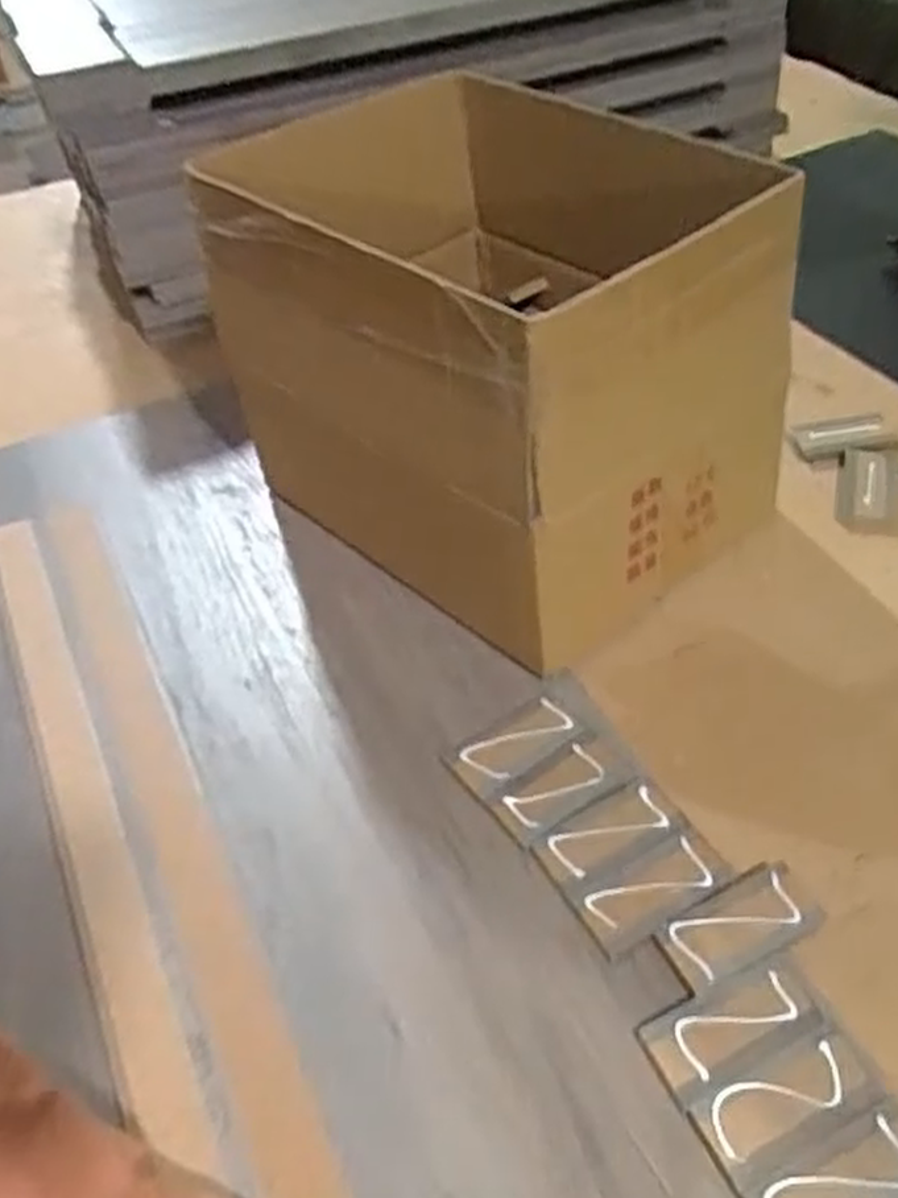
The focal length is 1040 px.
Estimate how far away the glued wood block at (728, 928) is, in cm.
52.3
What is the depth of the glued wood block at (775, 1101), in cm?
45.8
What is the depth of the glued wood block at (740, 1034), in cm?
48.3
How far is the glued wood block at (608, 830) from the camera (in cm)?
56.1
